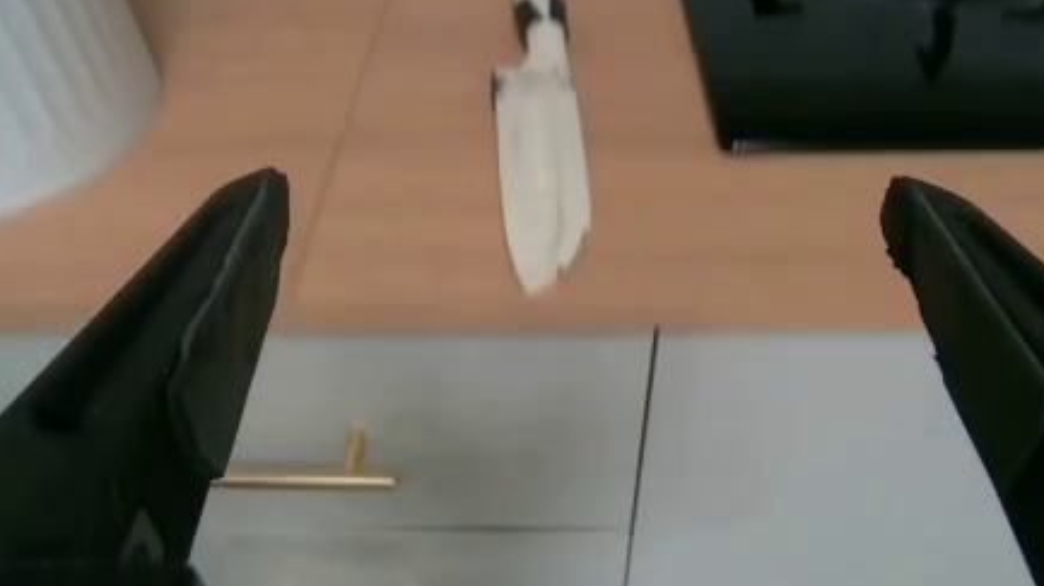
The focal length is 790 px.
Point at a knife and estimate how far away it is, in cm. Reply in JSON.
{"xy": [546, 189], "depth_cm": 35.8}
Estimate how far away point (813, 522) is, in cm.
52.3
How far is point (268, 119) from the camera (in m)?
0.42
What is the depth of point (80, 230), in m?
0.36
